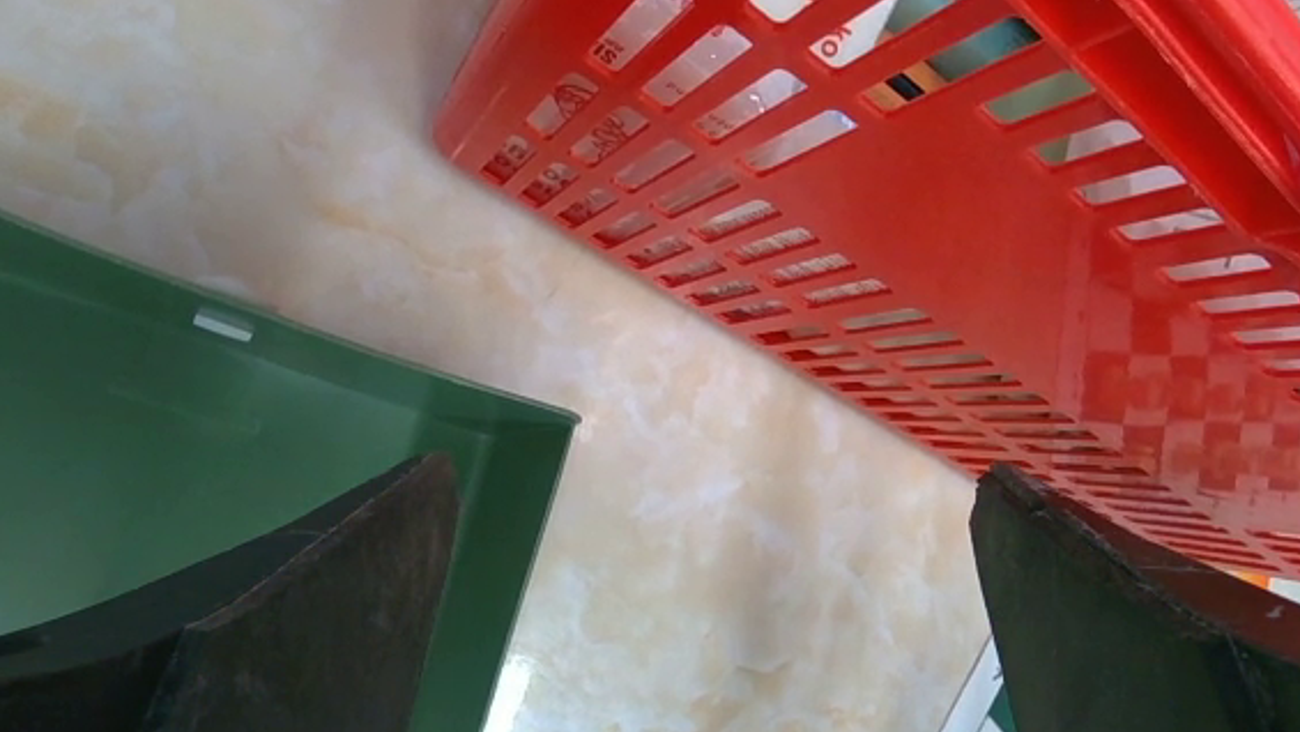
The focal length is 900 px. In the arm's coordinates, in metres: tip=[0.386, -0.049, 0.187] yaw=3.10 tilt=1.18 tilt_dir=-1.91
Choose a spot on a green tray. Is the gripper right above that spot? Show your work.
Green tray: at (150, 420)
Going straight down, the gripper lands at: (403, 520)
Error right in the picture ≈ -0.073 m
Error up in the picture ≈ 0.026 m
Picture right, in the arm's axes = (cos(yaw), sin(yaw)) = (cos(3.10), sin(3.10)) = (-0.999, 0.042)
Picture up, in the arm's axes = (-sin(yaw), cos(yaw)) = (-0.042, -0.999)
Move = error right × picture right + error up × picture up = -0.073 × (-0.999, 0.042) + 0.026 × (-0.042, -0.999) = (0.072, -0.029) m
Goal = tip + move = (0.386, -0.049) + (0.072, -0.029) = (0.458, -0.078) m
Distance to move = √(0.072² + (-0.029)²) = 0.078 m
Lined up (within 0.02 m)? 0.078 ≥ 0.02, so no
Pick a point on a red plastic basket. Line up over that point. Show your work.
Red plastic basket: at (1213, 380)
Going straight down, the gripper lands at: (403, 520)
Error right in the picture ≈ 0.161 m
Error up in the picture ≈ 0.035 m
Picture right, in the arm's axes = (cos(yaw), sin(yaw)) = (cos(3.10), sin(3.10)) = (-0.999, 0.042)
Picture up, in the arm's axes = (-sin(yaw), cos(yaw)) = (-0.042, -0.999)
Move = error right × picture right + error up × picture up = 0.161 × (-0.999, 0.042) + 0.035 × (-0.042, -0.999) = (-0.162, -0.028) m
Goal = tip + move = (0.386, -0.049) + (-0.162, -0.028) = (0.224, -0.077) m
Distance to move = √((-0.162)² + (-0.028)²) = 0.164 m
Lined up before the move (within 0.02 m)? 0.164 ≥ 0.02, so no
